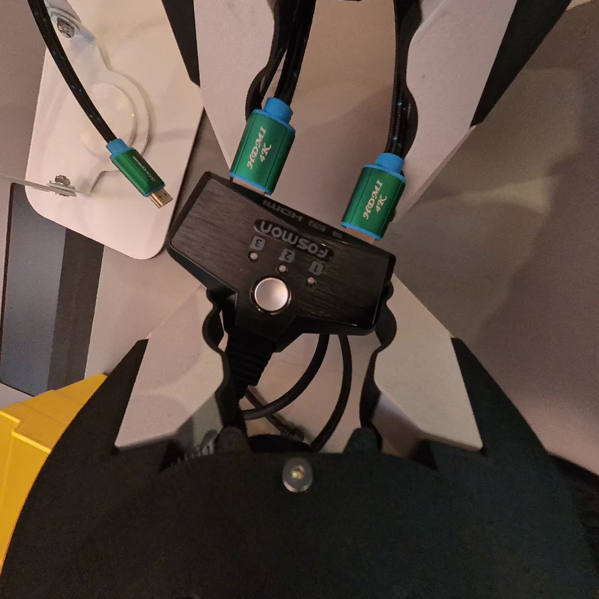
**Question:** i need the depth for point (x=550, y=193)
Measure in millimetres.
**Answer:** 206mm

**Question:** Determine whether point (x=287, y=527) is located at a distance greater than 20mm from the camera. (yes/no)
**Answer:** yes

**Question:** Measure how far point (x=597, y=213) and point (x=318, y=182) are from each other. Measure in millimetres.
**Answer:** 228mm

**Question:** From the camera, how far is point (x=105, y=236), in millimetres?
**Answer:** 265mm

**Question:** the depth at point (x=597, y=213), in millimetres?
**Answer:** 203mm

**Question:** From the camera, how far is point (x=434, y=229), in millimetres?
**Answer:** 223mm

